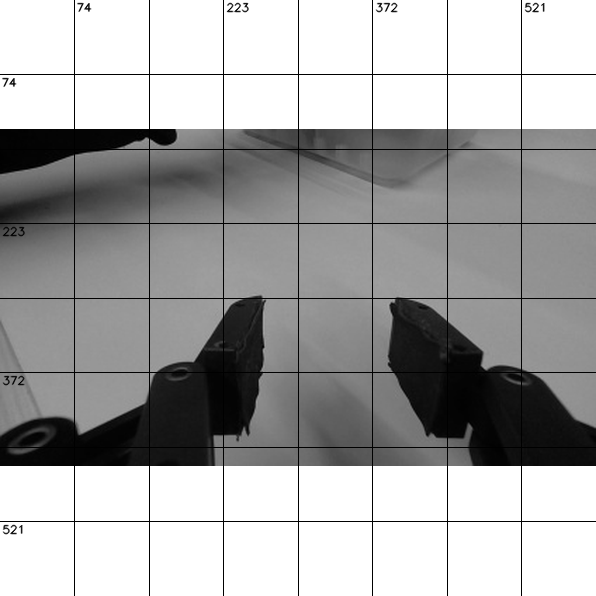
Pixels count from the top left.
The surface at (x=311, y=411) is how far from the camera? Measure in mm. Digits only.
126
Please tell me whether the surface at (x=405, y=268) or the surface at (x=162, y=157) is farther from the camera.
surface at (x=162, y=157)
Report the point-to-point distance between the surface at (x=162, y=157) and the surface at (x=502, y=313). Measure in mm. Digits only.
324
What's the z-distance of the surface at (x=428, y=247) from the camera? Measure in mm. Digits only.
186
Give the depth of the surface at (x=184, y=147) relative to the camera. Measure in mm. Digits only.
320
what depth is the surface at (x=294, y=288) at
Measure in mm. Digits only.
173
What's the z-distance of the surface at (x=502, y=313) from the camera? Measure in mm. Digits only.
150
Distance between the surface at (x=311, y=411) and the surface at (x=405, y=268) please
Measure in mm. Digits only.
99
